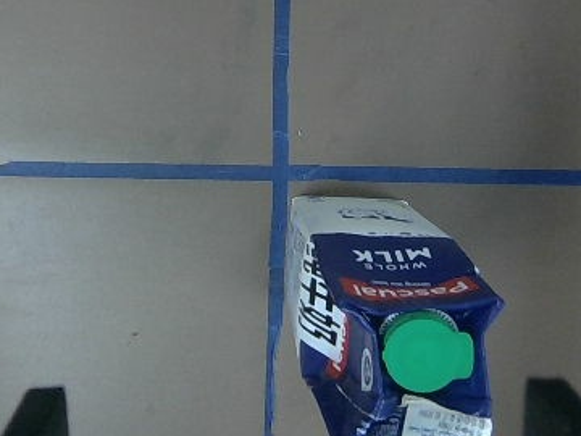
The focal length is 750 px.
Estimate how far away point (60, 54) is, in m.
0.48
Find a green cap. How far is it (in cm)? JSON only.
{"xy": [428, 354], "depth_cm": 29.6}
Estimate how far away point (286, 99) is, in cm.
47.8
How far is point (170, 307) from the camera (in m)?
0.49
